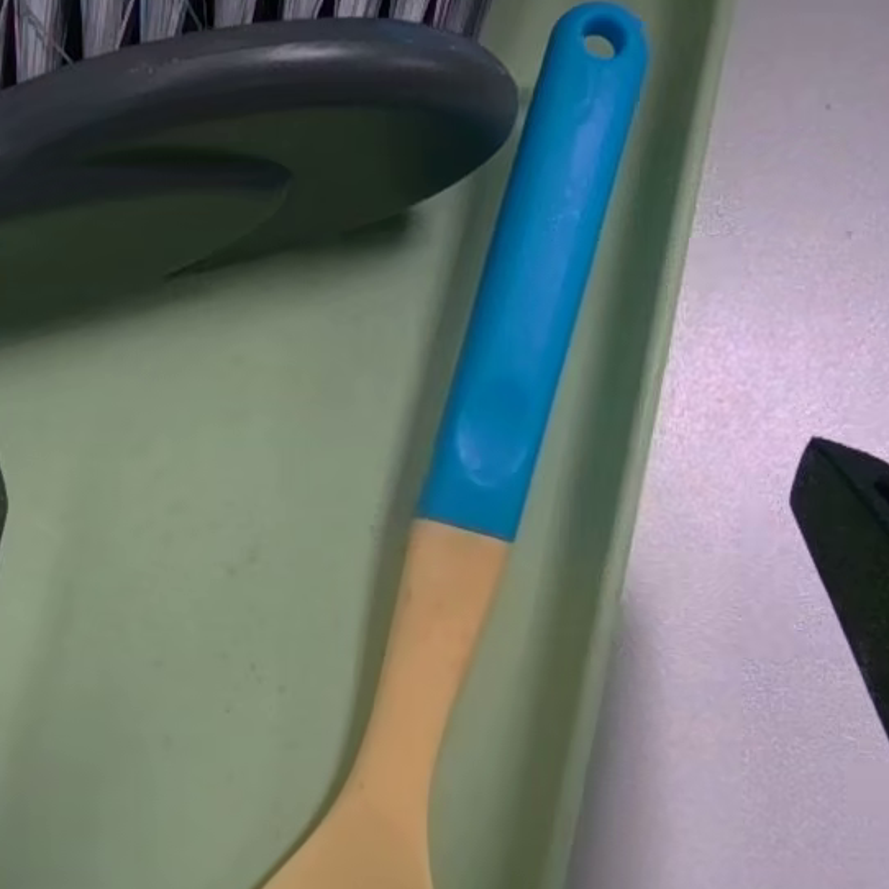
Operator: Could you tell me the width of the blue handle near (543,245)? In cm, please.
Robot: 1.5
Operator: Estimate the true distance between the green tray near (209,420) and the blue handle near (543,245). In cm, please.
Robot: 5.6
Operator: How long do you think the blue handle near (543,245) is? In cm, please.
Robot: 8.2
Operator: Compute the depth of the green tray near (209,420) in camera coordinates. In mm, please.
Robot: 163
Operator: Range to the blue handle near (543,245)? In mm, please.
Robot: 154
